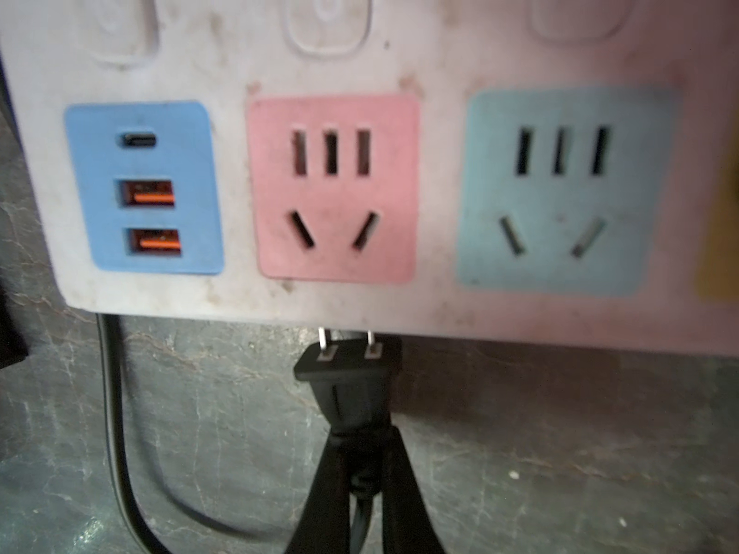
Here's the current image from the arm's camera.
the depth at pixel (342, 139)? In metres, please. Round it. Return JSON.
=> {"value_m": 0.06}
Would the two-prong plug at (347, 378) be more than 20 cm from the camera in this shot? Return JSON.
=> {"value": false}
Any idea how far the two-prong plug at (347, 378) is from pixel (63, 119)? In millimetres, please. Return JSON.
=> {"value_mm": 86}
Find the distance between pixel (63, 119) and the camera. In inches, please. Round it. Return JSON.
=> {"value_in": 3}
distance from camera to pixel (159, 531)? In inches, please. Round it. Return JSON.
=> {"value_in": 6}
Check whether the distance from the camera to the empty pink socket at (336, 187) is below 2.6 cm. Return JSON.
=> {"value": false}
